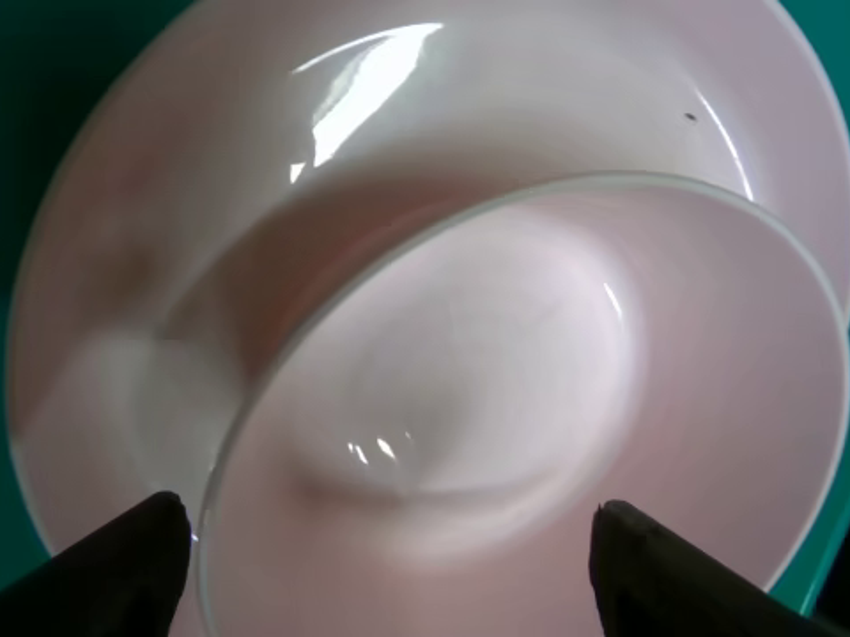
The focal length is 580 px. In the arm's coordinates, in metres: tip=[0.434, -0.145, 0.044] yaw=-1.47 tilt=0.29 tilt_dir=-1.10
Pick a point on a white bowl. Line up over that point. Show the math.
White bowl: pixel (533, 407)
Spot straight below the gripper: (339, 402)
Gap right in the picture ≈ 0.051 m
Gap up in the picture ≈ -0.009 m
Picture right, in the arm's axes = (cos(yaw), sin(yaw)) = (cos(-1.47), sin(-1.47)) = (0.101, -0.995)
Picture up, in the arm's axes = (-sin(yaw), cos(yaw)) = (0.995, 0.101)
Move = gap right × picture right + gap up × picture up = 0.051 × (0.101, -0.995) + (-0.009) × (0.995, 0.101) = (-0.004, -0.052) m
Goal = tip + move = (0.434, -0.145) + (-0.004, -0.052) = (0.430, -0.197) m
Length of the move = √((-0.004)² + (-0.052)²) = 0.052 m
Lined up to begin with (within 0.02 m)? 0.052 ≥ 0.02, so no
